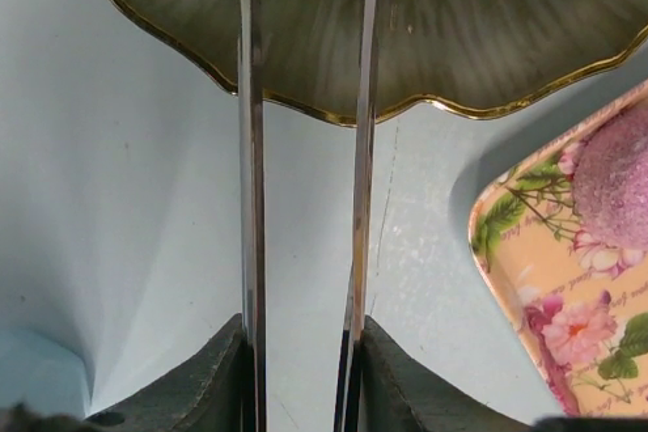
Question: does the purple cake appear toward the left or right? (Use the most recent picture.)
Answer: right

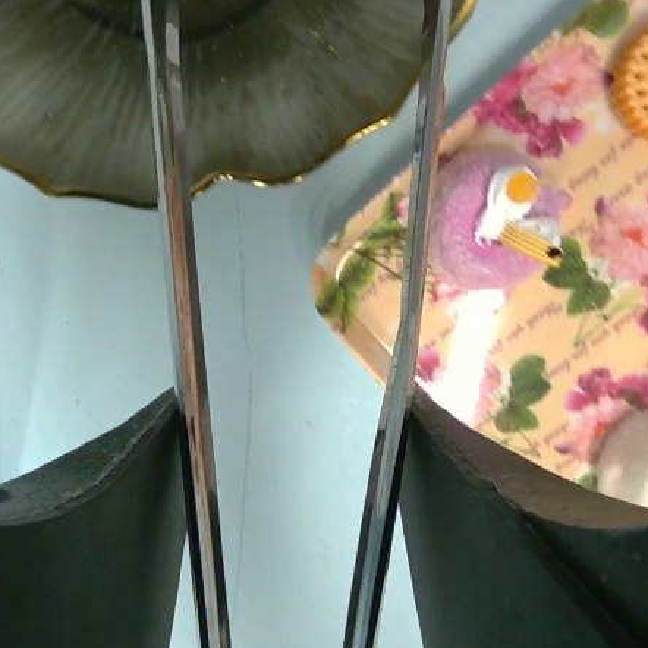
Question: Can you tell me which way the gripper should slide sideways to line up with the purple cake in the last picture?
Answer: right

